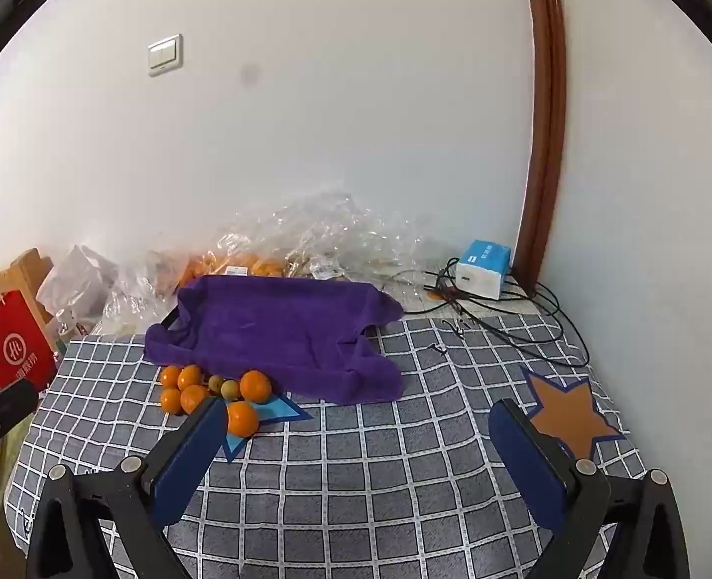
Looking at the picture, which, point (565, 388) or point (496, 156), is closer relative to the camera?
point (565, 388)

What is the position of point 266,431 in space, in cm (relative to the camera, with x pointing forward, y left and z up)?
(31.3, 10.3, -16.0)

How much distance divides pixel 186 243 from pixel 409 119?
57.1cm

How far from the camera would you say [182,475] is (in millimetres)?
66

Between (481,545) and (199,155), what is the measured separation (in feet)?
2.59

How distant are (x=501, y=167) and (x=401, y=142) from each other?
233 mm

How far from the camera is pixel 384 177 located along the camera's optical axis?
0.61m

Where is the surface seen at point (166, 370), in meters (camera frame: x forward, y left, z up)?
(0.353, 0.260, -0.106)

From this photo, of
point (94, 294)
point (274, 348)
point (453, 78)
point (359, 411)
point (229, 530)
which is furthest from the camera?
point (94, 294)

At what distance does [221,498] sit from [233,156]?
60.8 cm

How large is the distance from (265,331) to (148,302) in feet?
0.86

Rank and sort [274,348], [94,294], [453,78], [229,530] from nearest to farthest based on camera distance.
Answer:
[229,530]
[274,348]
[453,78]
[94,294]

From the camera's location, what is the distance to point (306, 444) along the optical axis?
29.9 centimetres

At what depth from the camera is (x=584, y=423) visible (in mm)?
288

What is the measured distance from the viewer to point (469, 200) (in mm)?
631

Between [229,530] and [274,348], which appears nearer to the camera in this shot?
[229,530]

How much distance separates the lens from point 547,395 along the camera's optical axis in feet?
1.11

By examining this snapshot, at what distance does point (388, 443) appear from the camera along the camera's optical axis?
300 millimetres

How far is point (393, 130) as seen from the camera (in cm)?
56.2

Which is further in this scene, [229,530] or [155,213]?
[155,213]

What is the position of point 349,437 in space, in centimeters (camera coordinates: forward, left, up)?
(30.8, 0.7, -16.1)

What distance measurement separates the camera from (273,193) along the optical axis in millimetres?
615

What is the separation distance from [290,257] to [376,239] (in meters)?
0.17
